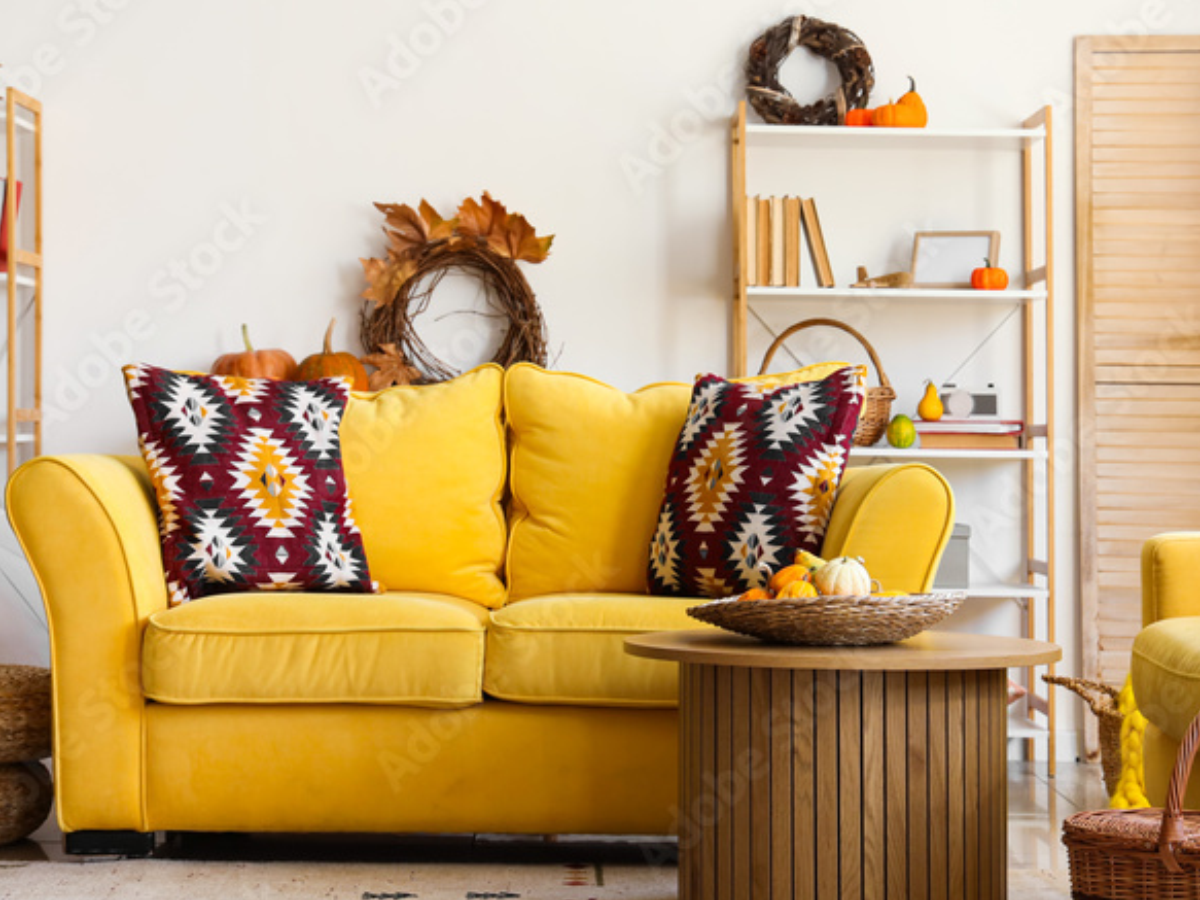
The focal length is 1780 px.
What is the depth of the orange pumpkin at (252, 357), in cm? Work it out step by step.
Edges: (213, 364), (296, 364)
Physical size: about 21.4 cm
Apparent size = 296 - 213 = 83 px
Depth = focal length * physical size / apparent size = 1780 * 21.4 / 83 = 458.9 cm
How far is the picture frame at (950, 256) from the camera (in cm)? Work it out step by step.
Edges: (912, 259), (998, 259)
Physical size: about 23.0 cm
Apparent size = 998 - 912 = 86 px
Depth = focal length * physical size / apparent size = 1780 * 23.0 / 86 = 476.0 cm
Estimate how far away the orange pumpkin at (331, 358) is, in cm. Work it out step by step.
Edges: (294, 376), (367, 376)
Physical size: about 19.1 cm
Apparent size = 367 - 294 = 73 px
Depth = focal length * physical size / apparent size = 1780 * 19.1 / 73 = 465.7 cm
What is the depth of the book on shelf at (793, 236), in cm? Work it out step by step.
Edges: (792, 196), (792, 286)
Physical size: about 23.2 cm
Apparent size = 286 - 196 = 90 px
Depth = focal length * physical size / apparent size = 1780 * 23.2 / 90 = 458.8 cm
